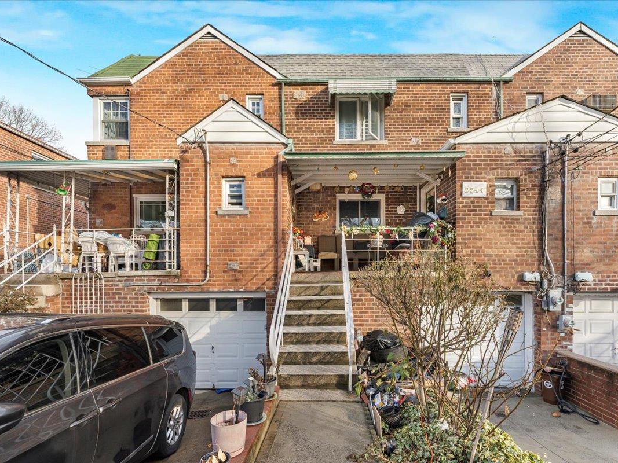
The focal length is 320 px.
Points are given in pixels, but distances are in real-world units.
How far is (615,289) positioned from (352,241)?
20.4 feet

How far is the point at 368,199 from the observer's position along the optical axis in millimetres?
10364

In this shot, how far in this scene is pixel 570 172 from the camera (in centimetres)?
728

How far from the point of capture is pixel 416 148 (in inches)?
392

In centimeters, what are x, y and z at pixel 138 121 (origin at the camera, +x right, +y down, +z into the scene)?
(-520, -337, 1017)

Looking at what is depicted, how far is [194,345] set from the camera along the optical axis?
26.1 feet

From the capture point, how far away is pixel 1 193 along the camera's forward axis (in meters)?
12.2

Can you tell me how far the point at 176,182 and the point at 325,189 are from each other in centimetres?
438

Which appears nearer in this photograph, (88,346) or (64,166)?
(88,346)

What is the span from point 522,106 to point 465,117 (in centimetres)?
179

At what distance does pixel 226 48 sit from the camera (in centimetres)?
1033

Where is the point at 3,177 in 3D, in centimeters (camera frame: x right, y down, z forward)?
(-1105, -196, 1219)

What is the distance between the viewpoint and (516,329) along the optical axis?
290 centimetres

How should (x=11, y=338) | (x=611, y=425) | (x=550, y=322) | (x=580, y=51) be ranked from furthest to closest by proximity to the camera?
1. (x=580, y=51)
2. (x=550, y=322)
3. (x=611, y=425)
4. (x=11, y=338)

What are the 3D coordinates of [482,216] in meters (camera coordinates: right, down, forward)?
(4.07, -0.36, 7.44)

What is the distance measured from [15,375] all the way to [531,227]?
8.88 metres

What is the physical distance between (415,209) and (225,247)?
5.95 meters

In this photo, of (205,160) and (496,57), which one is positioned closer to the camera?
(205,160)

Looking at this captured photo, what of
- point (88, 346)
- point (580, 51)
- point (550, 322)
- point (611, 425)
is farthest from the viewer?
point (580, 51)

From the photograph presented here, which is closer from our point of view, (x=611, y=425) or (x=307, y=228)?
(x=611, y=425)

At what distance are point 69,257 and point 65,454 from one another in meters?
6.72

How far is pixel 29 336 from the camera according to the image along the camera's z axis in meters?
2.61

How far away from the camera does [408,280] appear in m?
4.01
